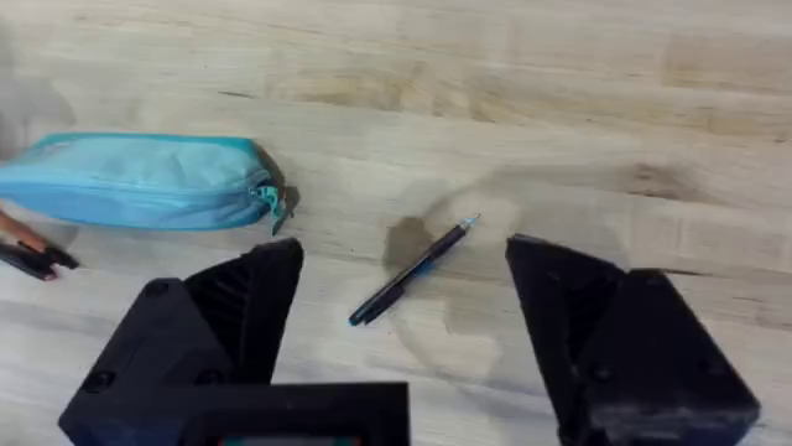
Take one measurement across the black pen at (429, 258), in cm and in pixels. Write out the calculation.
Physical size ~ 14.4 cm
Opposite edges: (352, 325), (478, 217)
Size in the image = sqrt((478 - 352)**2 + (325 - 217)**2) = 166 px
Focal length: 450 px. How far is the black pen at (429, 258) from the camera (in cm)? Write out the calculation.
Depth = focal length * physical size / size in the image = 450 * 14.4 / 166 = 39.0 cm
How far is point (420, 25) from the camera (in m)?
0.394
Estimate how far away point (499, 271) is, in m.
0.388
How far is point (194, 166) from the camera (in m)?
0.352
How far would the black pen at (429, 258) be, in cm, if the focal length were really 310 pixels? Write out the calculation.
Depth = focal length * physical size / size in the image = 310 * 14.4 / 166 = 26.9 cm
